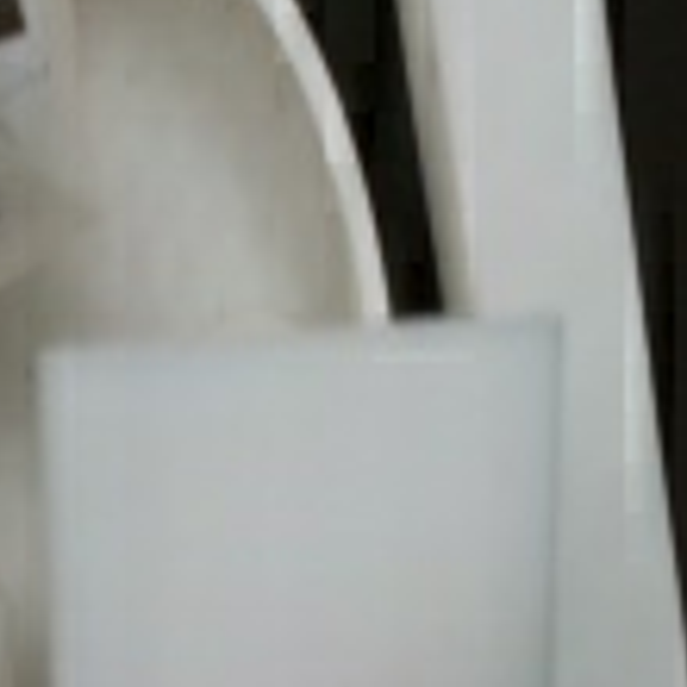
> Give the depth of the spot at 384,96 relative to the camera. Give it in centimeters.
Approx. 14.9cm.
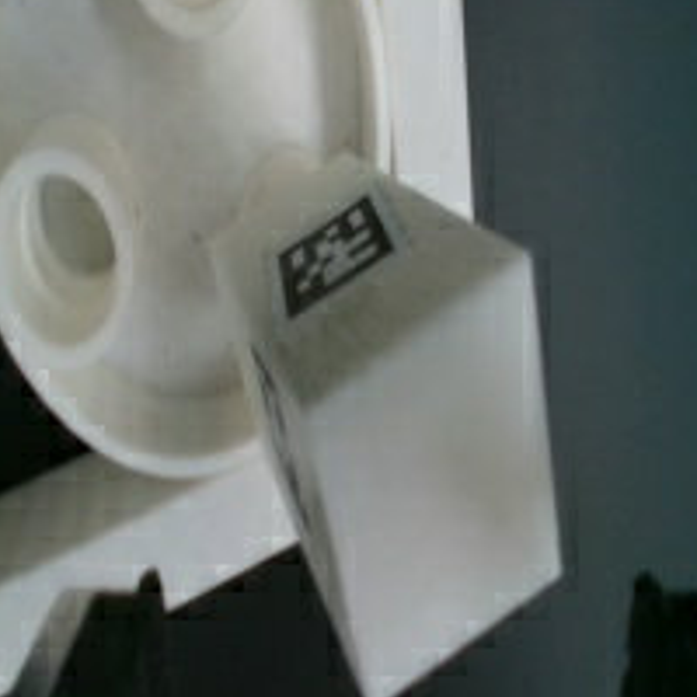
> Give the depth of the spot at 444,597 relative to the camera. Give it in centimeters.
Approx. 9.0cm.
